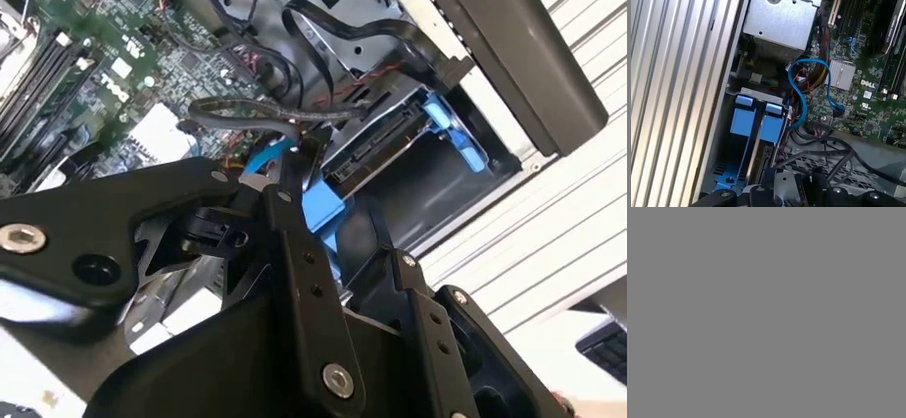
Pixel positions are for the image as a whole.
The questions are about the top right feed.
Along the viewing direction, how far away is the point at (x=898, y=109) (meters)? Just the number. 0.359
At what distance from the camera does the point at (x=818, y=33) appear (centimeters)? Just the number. 29.5
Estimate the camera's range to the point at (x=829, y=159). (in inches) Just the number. 14.2
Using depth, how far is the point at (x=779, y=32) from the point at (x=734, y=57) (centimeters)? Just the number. 5.2
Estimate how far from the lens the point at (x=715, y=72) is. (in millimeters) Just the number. 359
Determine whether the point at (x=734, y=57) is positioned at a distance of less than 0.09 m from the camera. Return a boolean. False
